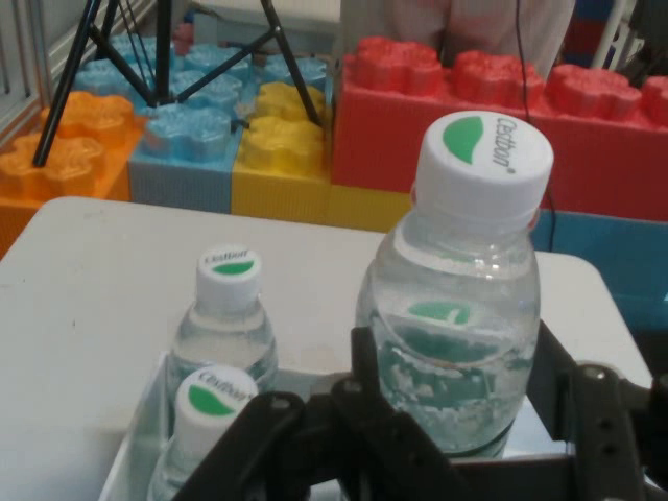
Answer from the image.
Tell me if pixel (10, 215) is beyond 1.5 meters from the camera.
No.
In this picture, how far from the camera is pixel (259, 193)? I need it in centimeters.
96 centimeters.
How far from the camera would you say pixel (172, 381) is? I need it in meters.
Somewhere near 0.35 meters.
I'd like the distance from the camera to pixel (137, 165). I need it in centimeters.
Somewhere near 93 centimeters.
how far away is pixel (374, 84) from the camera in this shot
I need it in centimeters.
The depth is 90 centimeters.
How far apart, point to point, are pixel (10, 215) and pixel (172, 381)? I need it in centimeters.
I'd say 57 centimeters.
